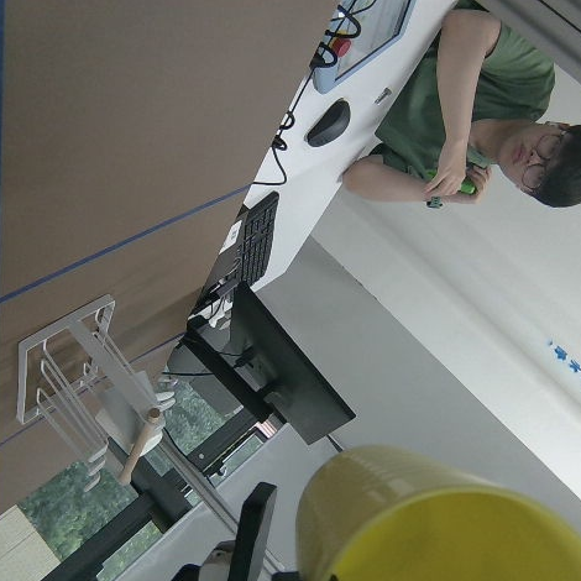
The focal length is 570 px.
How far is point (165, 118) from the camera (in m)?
0.55
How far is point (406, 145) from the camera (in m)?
1.49
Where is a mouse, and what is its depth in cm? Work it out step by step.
Position in the image: (333, 121)
Endpoints: (313, 146), (348, 105)
Apparent size = √((348 - 313)² + (146 - 105)²) = 54 px
Actual size ≈ 10.2 cm
Depth = focal length · actual size / apparent size = 570 · 10.2 / 54 = 107.7 cm
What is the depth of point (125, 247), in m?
0.69
